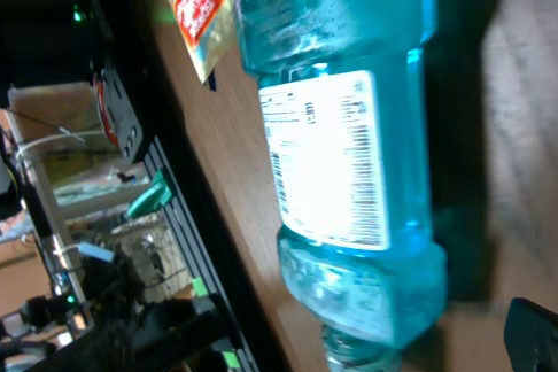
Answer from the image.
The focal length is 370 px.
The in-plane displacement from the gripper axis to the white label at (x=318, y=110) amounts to 0.4 cm to the right and 5.0 cm up.
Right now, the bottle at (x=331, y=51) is 8.0 cm from the gripper tips.
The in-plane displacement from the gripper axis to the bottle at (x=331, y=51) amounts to 0.7 cm to the right and 6.7 cm up.
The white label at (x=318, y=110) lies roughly 6.8 cm from the fingertips.
